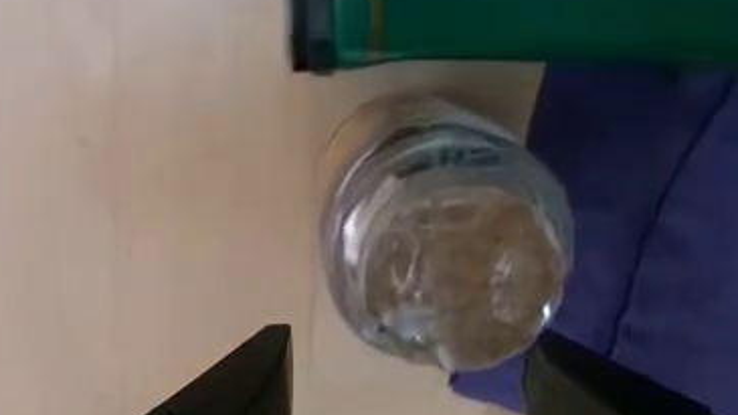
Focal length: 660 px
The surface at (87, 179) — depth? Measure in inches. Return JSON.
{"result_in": 5.8}
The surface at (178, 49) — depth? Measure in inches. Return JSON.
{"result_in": 5.5}
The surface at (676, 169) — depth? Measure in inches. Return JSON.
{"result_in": 6.0}
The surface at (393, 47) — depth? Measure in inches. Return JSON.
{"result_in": 3.3}
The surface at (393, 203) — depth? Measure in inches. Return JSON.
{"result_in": 3.8}
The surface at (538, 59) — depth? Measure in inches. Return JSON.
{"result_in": 3.4}
